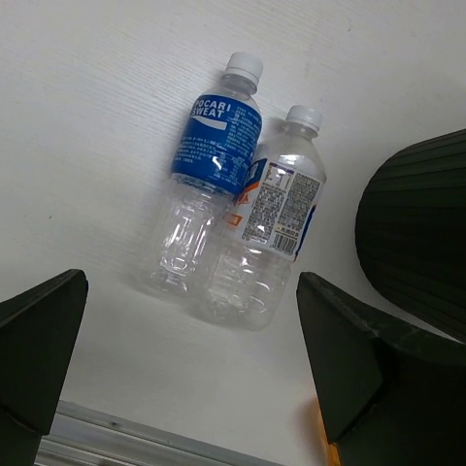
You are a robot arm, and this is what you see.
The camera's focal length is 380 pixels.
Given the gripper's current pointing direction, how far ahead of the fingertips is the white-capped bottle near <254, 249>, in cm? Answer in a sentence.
The along-axis distance from the fingertips to the white-capped bottle near <254, 249> works out to 10.8 cm.

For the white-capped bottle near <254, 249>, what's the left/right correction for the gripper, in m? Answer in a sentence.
To line the gripper up with the white-capped bottle near <254, 249>, it needs to move 0.047 m to the right.

